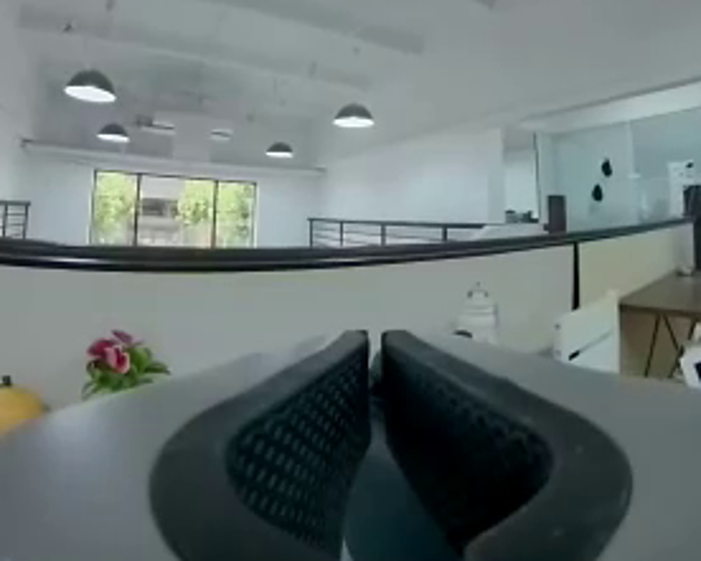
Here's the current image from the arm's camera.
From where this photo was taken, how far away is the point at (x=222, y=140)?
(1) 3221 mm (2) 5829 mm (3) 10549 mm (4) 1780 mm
(2) 5829 mm
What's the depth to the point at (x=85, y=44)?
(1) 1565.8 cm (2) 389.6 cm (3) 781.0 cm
(2) 389.6 cm
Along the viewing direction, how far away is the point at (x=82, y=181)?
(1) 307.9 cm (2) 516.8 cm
(2) 516.8 cm
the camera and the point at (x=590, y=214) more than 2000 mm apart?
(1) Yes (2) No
(1) Yes
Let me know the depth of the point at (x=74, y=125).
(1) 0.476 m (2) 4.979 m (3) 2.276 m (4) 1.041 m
(2) 4.979 m
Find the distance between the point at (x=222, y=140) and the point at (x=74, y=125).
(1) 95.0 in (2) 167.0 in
(1) 95.0 in
